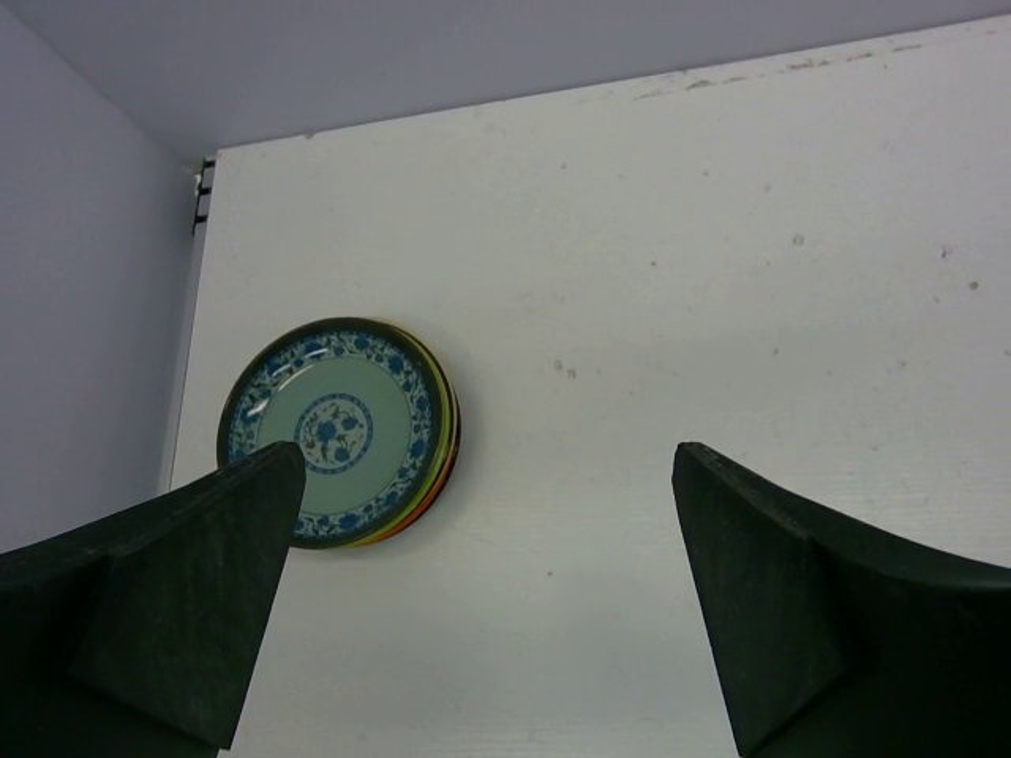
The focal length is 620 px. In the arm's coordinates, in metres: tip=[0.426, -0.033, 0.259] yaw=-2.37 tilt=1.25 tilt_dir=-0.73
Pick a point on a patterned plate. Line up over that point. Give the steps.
Patterned plate: pixel (345, 387)
Spot straight below the gripper: (582, 553)
Gap right in the image ~ -0.148 m
Gap up in the image ~ 0.106 m
Image right, in the arm's axes = (cos(yaw), sin(yaw)) = (cos(-2.37), sin(-2.37)) = (-0.717, -0.697)
Image up, in the arm's axes = (-sin(yaw), cos(yaw)) = (0.697, -0.717)
Move = gap right * image right + gap up * image up = -0.148 * (-0.717, -0.697) + 0.106 * (0.697, -0.717) = (0.180, 0.027) m
New position = tip + move = (0.426, -0.033) + (0.180, 0.027) = (0.606, -0.006) m
Length of the move = sqrt(0.180**2 + 0.027**2) = 0.182 m
Lined up before moving (within 0.02 m)? 0.182 >= 0.02, so no
